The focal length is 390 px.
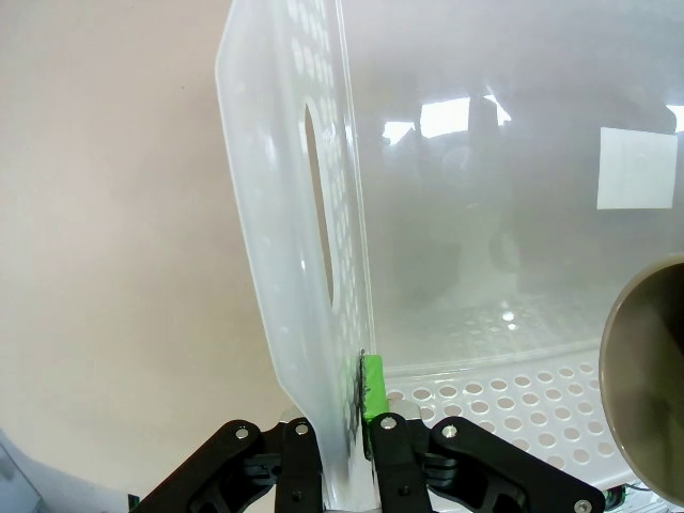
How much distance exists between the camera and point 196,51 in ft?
0.465

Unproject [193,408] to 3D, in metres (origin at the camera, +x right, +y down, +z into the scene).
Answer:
(-0.094, 0.094, 0.222)

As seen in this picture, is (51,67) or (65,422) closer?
(51,67)

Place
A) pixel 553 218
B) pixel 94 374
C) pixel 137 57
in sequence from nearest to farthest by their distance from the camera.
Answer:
pixel 137 57, pixel 553 218, pixel 94 374

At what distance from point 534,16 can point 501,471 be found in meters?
0.187

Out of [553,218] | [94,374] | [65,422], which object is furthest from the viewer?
[65,422]

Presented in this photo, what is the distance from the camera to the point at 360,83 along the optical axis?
16.5cm

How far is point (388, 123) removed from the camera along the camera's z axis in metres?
0.172

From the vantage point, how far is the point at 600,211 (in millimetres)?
168

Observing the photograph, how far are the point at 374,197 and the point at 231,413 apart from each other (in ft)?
0.503

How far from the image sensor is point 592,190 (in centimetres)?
16.6

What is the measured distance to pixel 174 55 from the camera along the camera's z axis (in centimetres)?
14.3

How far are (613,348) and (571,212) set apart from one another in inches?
3.32

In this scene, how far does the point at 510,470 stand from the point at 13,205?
0.936 ft

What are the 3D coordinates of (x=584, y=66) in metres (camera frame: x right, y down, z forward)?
(0.120, -0.097, 0.148)

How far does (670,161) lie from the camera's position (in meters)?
0.153

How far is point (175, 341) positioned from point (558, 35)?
25.8 cm

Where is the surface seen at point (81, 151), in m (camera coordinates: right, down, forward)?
(-0.135, -0.057, 0.164)

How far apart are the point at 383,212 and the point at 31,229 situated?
21.5 centimetres

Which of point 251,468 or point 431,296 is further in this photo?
point 431,296

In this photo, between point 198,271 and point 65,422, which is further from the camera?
point 65,422

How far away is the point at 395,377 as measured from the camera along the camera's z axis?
20.8 cm

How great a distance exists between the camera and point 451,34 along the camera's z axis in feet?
0.497
